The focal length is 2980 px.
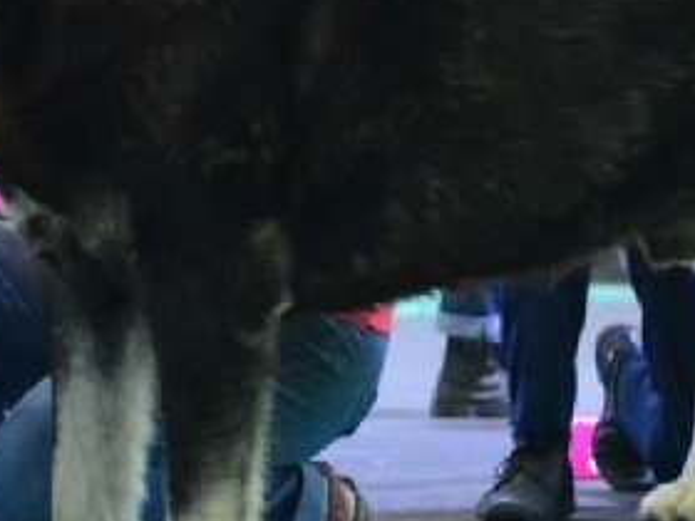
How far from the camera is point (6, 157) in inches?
135

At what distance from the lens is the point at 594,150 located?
354 cm

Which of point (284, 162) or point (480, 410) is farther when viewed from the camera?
point (480, 410)

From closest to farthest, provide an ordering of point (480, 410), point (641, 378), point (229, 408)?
point (229, 408) → point (641, 378) → point (480, 410)

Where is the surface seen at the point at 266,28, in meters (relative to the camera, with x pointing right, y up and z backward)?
(-0.09, 0.26, -3.40)

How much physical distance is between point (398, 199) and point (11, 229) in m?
0.59

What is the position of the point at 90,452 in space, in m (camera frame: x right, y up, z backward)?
(-0.30, -0.23, -3.54)

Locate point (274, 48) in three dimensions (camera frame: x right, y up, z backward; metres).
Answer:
(-0.08, 0.24, -3.40)

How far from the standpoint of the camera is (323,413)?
385 centimetres

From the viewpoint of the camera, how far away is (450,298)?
745 cm

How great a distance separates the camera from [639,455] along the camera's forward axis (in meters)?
5.93

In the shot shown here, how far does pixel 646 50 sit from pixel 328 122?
1.30 feet

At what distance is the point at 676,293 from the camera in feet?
18.8

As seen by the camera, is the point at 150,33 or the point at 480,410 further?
the point at 480,410

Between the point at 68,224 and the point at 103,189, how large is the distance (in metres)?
0.08

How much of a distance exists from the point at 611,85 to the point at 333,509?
763mm

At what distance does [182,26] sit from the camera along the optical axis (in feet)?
11.1

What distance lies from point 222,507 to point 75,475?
0.25 m

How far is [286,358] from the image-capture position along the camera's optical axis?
3.82 metres

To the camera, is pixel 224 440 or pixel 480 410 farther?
pixel 480 410

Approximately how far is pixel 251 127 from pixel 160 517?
0.67 meters

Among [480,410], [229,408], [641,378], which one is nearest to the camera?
[229,408]

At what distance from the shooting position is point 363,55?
3.44m
